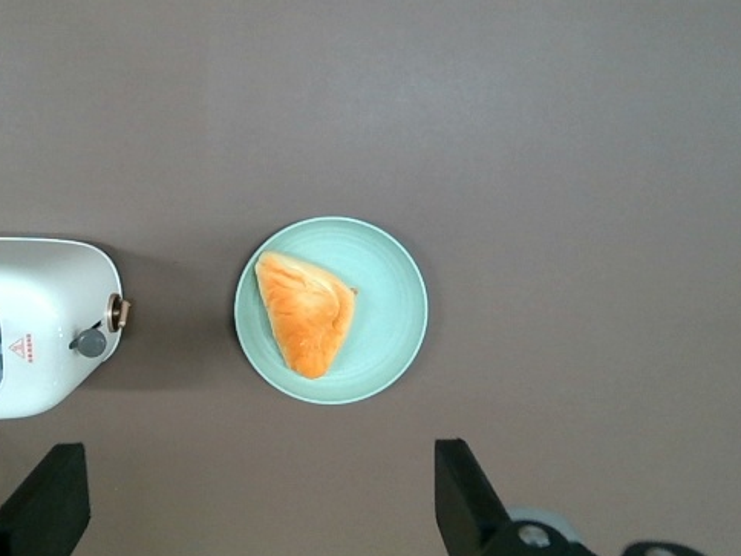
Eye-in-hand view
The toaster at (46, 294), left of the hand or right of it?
left
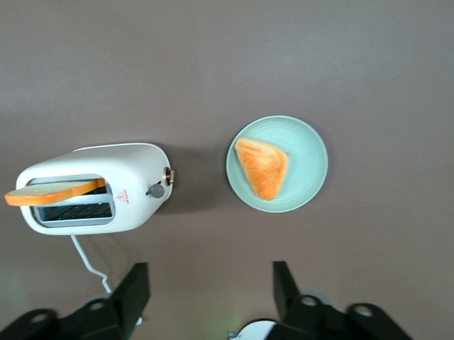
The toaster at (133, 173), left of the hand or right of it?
left
